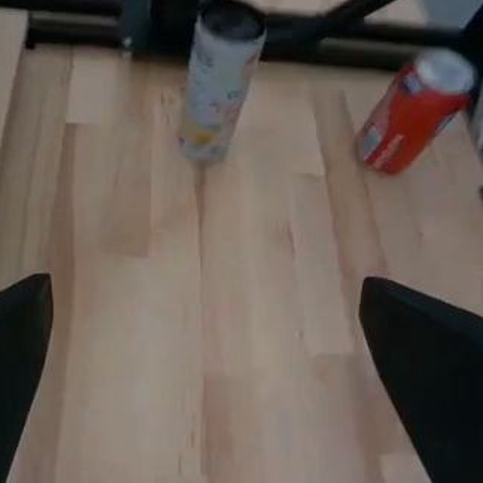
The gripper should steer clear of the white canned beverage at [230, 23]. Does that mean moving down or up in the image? down
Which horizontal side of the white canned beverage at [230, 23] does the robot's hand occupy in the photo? left
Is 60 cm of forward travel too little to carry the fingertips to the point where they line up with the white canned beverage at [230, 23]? No
